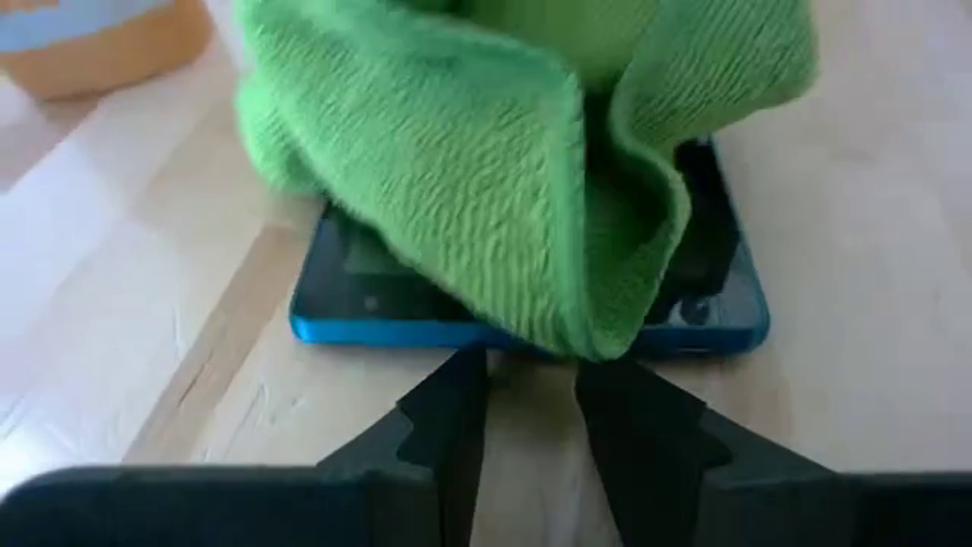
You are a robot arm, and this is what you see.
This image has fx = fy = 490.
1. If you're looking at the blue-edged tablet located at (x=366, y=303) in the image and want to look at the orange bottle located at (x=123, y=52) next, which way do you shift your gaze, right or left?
Left.
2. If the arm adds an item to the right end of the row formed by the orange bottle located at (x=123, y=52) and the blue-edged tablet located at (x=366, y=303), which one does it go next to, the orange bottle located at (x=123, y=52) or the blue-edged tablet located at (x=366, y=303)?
The blue-edged tablet.
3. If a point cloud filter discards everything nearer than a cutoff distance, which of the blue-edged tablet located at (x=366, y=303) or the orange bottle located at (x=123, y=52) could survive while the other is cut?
The orange bottle.
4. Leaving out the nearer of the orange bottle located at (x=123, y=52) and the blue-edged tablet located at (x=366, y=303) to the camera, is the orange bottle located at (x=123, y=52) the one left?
Yes.
